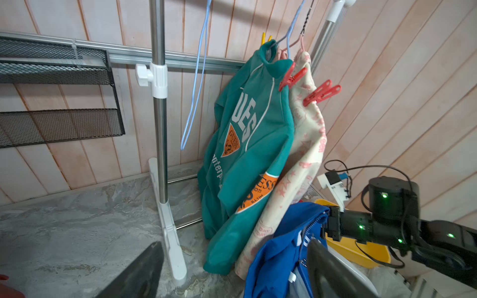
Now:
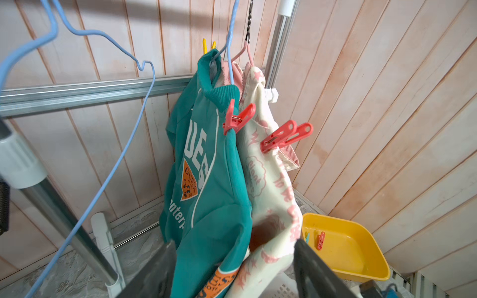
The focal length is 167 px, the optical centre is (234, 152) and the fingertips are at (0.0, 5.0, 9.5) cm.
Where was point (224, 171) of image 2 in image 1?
[278, 110]
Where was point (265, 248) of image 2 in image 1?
[301, 159]
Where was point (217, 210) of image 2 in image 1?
[268, 135]
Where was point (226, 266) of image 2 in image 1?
[271, 169]
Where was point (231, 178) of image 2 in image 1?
[284, 111]
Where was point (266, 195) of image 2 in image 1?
[305, 124]
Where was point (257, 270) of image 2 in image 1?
[295, 177]
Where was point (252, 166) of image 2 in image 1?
[296, 111]
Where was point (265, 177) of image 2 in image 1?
[305, 115]
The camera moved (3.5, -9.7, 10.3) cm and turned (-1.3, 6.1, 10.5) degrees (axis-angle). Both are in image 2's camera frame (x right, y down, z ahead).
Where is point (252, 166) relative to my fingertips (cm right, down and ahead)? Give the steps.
In image 1: (296, 111)
Lens distortion: small, but non-square pixels can throw off triangulation
Depth by eye: about 18.4 cm
Right of the camera = (x - centre x) * depth / focal length = (252 - 234) * 18.4 / 167 = 2.0 cm
Down from the camera = (y - centre y) * depth / focal length = (166 - 152) * 18.4 / 167 = 1.5 cm
Offset = (right, down, depth) - fingertips = (2.0, 1.5, 18.4) - (0.0, 5.0, 9.5) = (2.0, -3.5, 8.9) cm
Between the fingers? no
